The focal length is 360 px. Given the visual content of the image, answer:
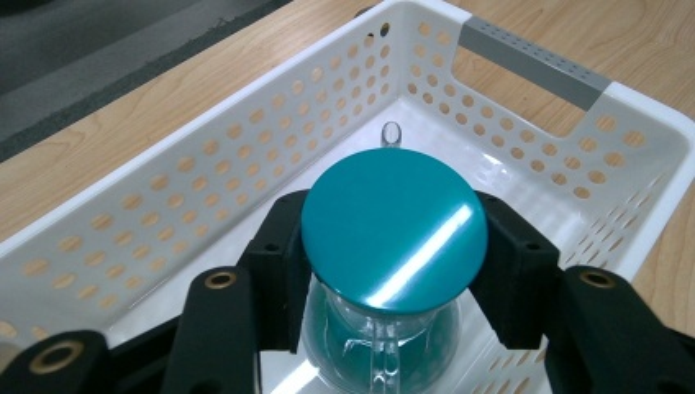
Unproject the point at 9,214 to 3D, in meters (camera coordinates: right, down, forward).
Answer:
(-0.217, 0.011, 0.227)

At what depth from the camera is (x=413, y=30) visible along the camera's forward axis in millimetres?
219

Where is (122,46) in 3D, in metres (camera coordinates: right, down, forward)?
(-0.815, -0.543, 1.273)

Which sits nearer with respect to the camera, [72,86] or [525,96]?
[525,96]

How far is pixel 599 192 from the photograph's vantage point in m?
0.19

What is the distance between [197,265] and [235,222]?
0.104ft

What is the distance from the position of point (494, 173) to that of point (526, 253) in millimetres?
172

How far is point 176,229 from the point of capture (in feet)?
0.60

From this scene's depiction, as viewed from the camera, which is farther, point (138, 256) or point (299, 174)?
point (299, 174)

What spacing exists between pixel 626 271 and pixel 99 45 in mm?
1641

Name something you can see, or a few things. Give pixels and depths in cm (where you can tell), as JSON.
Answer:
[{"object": "white perforated basket", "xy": [525, 63], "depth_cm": 18.4}, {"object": "teal lid", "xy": [394, 229]}]

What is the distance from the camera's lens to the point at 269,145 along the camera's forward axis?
0.655 ft

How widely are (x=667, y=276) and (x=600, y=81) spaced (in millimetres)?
116

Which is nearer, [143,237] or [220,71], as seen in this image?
[143,237]

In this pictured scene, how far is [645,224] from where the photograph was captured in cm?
12.9

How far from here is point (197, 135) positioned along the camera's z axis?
16.3 centimetres

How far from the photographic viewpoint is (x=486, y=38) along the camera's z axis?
192 mm

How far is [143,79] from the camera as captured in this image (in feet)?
3.88
